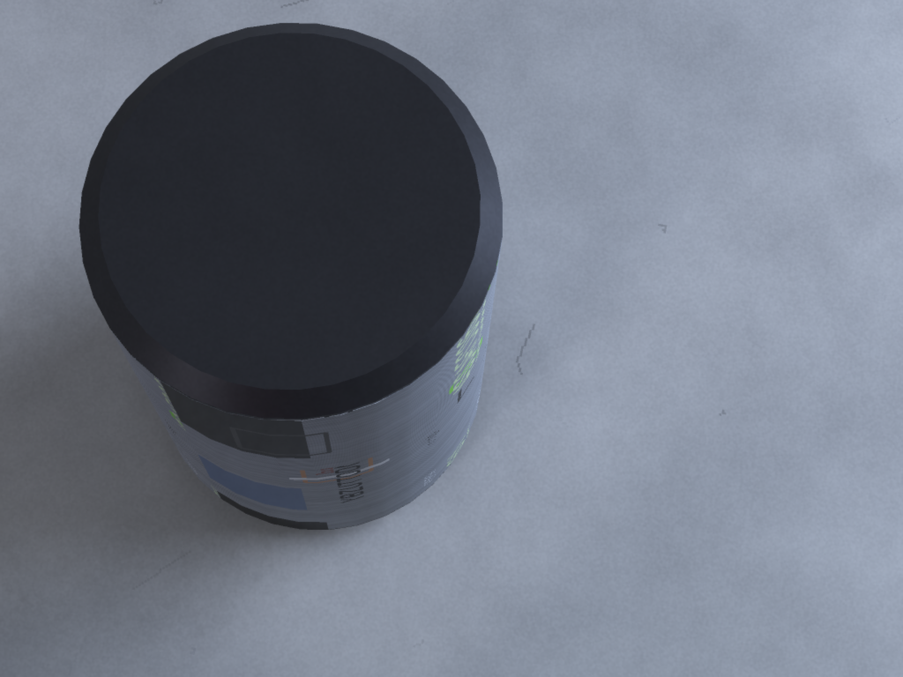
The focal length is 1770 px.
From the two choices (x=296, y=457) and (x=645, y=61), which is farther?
(x=645, y=61)

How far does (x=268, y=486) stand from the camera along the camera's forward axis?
1.162 ft

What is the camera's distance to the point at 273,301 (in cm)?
30.0

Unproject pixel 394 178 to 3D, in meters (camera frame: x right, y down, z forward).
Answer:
(-0.010, -0.028, 0.307)

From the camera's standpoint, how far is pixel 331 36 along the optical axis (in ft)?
1.03

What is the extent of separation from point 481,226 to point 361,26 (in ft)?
0.48

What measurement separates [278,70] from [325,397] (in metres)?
0.06

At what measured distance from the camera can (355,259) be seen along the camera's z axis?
303mm

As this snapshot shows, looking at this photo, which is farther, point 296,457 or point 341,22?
point 341,22

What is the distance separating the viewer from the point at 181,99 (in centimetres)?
31.0

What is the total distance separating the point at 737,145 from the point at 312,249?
0.16 metres

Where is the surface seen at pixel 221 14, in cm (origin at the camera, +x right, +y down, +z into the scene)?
(-5.7, -8.0, 43.7)

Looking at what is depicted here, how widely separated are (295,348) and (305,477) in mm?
51

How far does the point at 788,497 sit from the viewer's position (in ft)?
1.33

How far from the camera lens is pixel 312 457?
1.071ft

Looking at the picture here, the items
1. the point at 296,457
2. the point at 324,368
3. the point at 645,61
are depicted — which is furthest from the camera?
the point at 645,61

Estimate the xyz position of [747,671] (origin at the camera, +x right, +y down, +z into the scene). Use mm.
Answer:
(66, 74, 393)

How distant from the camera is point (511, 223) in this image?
422 millimetres

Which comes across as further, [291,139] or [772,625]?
[772,625]

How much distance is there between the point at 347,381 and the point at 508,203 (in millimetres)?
137

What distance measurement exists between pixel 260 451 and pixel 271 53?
72 mm

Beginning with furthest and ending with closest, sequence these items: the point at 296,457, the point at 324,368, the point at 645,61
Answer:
the point at 645,61, the point at 296,457, the point at 324,368

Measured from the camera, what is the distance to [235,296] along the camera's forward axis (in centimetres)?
30.0
